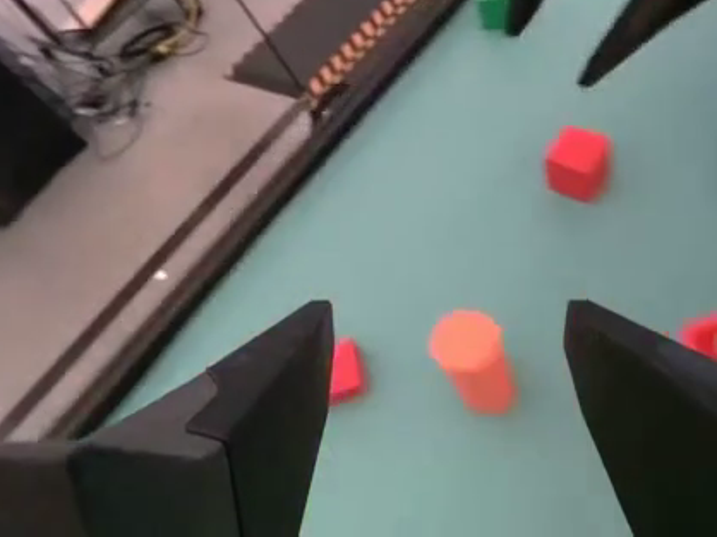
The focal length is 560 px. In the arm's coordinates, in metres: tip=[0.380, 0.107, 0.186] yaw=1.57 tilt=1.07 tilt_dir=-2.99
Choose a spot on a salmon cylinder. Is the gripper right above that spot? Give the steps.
Salmon cylinder: at (467, 359)
Going straight down, the gripper lands at: (535, 535)
Gap right in the picture: about -0.015 m
Gap up in the picture: about 0.058 m
Picture right, in the arm's axes = (cos(yaw), sin(yaw)) = (cos(1.57), sin(1.57)) = (0.001, 1.000)
Picture up, in the arm's axes = (-sin(yaw), cos(yaw)) = (-1.000, 0.001)
Move = gap right * picture right + gap up * picture up = -0.015 * (0.001, 1.000) + 0.058 * (-1.000, 0.001) = (-0.058, -0.015) m
Target = tip + move = (0.380, 0.107) + (-0.058, -0.015) = (0.322, 0.092) m
Length of the move = sqrt((-0.058)^2 + (-0.015)^2) = 0.060 m
Lined up (within 0.02 m)? 0.060 >= 0.02, so no
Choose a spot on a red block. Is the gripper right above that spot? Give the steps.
Red block: at (345, 369)
Going straight down, the gripper lands at: (535, 535)
Gap right in the picture: about -0.090 m
Gap up in the picture: about 0.085 m
Picture right, in the arm's axes = (cos(yaw), sin(yaw)) = (cos(1.57), sin(1.57)) = (0.001, 1.000)
Picture up, in the arm's axes = (-sin(yaw), cos(yaw)) = (-1.000, 0.001)
Move = gap right * picture right + gap up * picture up = -0.090 * (0.001, 1.000) + 0.085 * (-1.000, 0.001) = (-0.085, -0.090) m
Target = tip + move = (0.380, 0.107) + (-0.085, -0.090) = (0.295, 0.017) m
Length of the move = sqrt((-0.085)^2 + (-0.090)^2) = 0.124 m
Lined up (within 0.02 m)? 0.124 >= 0.02, so no
